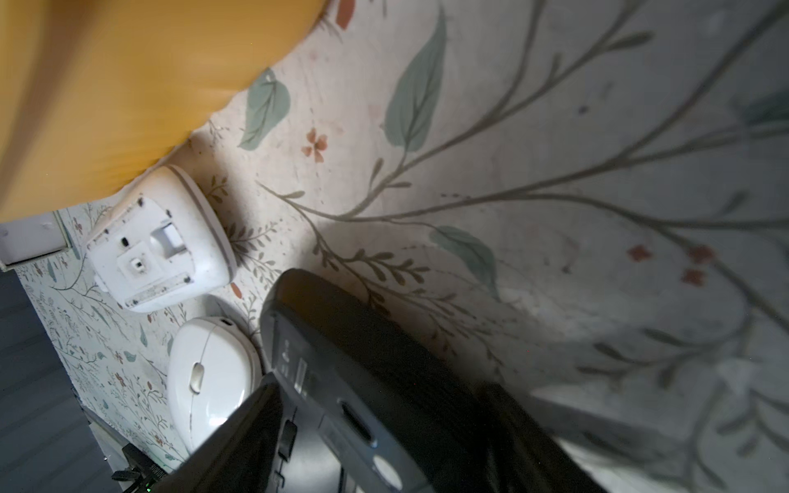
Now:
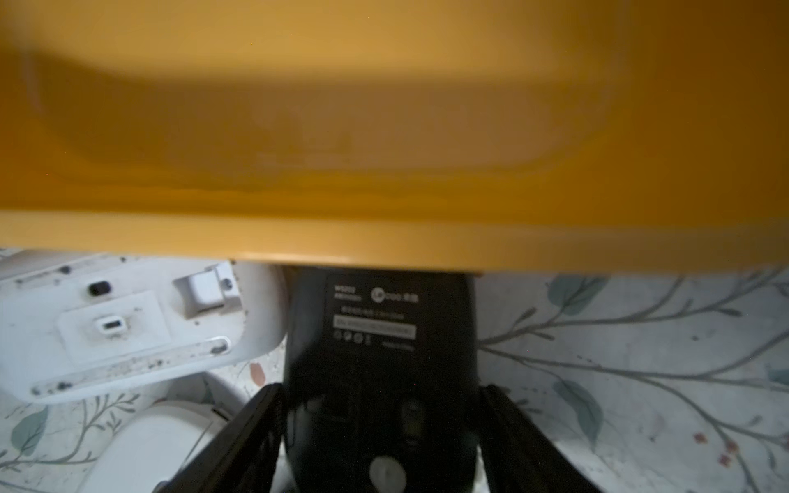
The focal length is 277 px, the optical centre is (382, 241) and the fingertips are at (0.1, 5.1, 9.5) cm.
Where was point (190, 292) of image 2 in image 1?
[167, 240]
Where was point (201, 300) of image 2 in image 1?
[174, 245]
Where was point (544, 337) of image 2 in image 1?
[401, 186]
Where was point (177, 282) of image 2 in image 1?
[154, 234]
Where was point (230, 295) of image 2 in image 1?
[181, 241]
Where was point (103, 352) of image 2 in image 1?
[141, 281]
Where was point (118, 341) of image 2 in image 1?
[144, 274]
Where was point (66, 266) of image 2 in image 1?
[106, 229]
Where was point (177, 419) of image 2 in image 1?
[199, 325]
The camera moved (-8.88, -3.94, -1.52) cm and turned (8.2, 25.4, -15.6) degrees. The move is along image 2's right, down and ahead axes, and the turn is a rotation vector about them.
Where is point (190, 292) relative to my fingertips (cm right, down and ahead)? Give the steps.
Same point in image 1: (167, 240)
Lens distortion: small
Without the rotation = (167, 240) rotated by (-8.2, -25.4, 15.6) degrees = (-148, 169)
Disparity in x = -148 - 190 = -338 px
Pixels from centre = -148 - 382 = -530 px
Depth = (focal length × move right - pixels from centre × move ahead) / disparity = (277 × (-8.88) - (-530) × (-1.52)) / (-338) = (-2459.76 - 805.6) / (-338) = -3265.36 / (-338) = 9.7 cm
Right of the camera = (x - centre x) × depth / focal length = (190 - 382) × 9.7 / 277 = -6.7 cm
Down from the camera = (y - centre y) × depth / focal length = (292 - 241) × 9.7 / 277 = 1.8 cm
From the fingertips = (right, down, depth) - fingertips = (-6.7, 1.8, 9.7) - (0.1, 5.1, 9.5) = (-6.8, -3.3, 0.2) cm
Is that point where the fingertips would close? no
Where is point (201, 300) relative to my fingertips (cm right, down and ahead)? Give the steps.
Same point in image 1: (174, 245)
Lens distortion: small
Without the rotation = (174, 245) rotated by (-8.2, -25.4, 15.6) degrees = (-134, 181)
Disparity in x = -134 - 201 = -335 px
Pixels from centre = -134 - 382 = -516 px
Depth = (focal length × move right - pixels from centre × move ahead) / disparity = (277 × (-8.88) - (-516) × (-1.52)) / (-335) = (-2459.76 - 784.32) / (-335) = -3244.08 / (-335) = 9.7 cm
Right of the camera ≈ -6.3 cm
Down from the camera ≈ 1.9 cm
From the fingertips = (right, down, depth) - fingertips = (-6.3, 1.9, 9.7) - (0.1, 5.1, 9.5) = (-6.4, -3.2, 0.2) cm
Is that point where the fingertips would close? no
